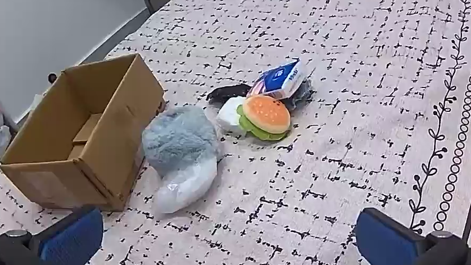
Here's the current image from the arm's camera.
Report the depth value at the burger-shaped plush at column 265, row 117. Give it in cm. Roughly 43.6 cm from the viewpoint.
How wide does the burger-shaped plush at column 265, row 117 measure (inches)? Looks like 2.4 in.
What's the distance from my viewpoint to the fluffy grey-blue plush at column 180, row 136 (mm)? Its depth is about 424 mm.
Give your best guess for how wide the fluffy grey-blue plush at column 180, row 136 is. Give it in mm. Probably around 82 mm.
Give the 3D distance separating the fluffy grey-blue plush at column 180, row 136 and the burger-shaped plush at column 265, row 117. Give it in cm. Around 9.6 cm, point to point.
